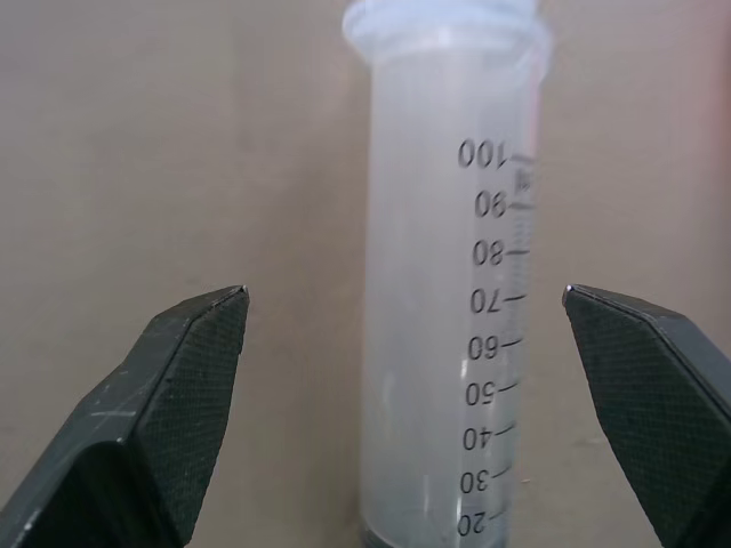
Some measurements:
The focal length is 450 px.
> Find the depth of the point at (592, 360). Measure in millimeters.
About 88 mm.
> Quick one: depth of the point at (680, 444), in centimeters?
The camera is 6.5 cm from the point at (680, 444).
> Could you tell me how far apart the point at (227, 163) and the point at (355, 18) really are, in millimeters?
Somewhere around 49 mm.
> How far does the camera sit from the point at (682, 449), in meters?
Roughly 0.064 m from the viewpoint.
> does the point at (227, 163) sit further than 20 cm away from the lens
No.
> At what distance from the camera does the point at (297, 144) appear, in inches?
Around 4.5 in.
